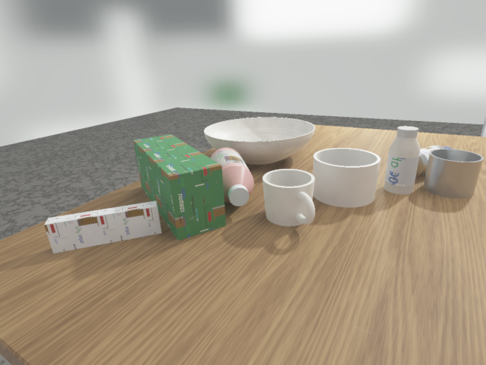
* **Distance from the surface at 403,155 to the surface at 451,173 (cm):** 7.7
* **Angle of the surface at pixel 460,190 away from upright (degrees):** 1
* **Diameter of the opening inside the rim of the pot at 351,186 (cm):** 9.5
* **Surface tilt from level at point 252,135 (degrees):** 41
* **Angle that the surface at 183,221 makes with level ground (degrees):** 90
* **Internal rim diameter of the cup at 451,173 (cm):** 6.9
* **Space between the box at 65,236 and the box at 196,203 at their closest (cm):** 1.0
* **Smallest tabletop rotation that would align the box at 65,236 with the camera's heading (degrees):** 74
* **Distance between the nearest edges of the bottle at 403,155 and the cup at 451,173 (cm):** 2.1
